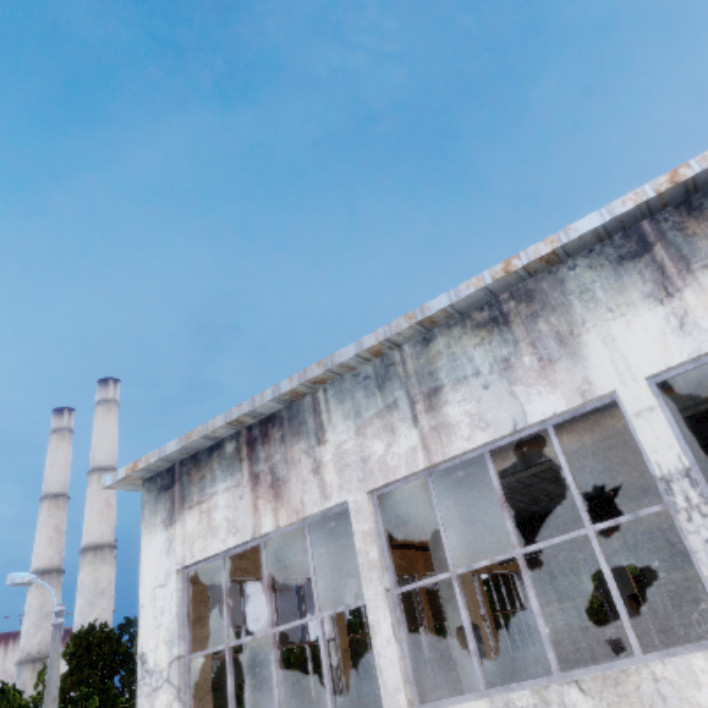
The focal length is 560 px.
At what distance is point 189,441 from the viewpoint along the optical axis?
1044 centimetres

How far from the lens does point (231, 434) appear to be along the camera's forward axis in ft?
34.4

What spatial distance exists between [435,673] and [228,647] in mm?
9206

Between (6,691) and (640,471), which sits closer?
(640,471)

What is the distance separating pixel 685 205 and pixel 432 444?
453 cm

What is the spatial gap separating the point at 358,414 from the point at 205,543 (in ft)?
11.9

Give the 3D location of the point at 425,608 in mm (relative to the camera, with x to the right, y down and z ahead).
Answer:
(2120, 7273, 17143)

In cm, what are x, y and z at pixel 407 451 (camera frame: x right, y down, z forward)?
(78, 135, 816)

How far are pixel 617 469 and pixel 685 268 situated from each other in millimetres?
15687

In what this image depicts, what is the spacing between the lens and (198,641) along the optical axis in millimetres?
10923

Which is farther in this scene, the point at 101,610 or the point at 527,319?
the point at 101,610

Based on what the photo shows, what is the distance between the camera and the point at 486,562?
285 inches

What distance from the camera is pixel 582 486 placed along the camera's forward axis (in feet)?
71.0

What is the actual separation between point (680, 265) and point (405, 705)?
6.24 m

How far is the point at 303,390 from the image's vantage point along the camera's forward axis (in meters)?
9.45

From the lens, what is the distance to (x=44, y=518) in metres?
52.1

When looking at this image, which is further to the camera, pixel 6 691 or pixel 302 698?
pixel 302 698

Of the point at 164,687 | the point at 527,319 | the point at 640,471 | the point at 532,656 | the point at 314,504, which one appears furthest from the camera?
the point at 532,656

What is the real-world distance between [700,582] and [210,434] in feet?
81.6

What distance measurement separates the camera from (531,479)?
19239 millimetres

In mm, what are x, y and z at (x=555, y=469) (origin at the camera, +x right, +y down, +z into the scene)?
(6650, 3716, 18665)

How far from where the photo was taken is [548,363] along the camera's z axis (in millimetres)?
7230

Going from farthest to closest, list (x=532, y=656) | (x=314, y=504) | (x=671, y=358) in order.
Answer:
(x=532, y=656) > (x=314, y=504) > (x=671, y=358)
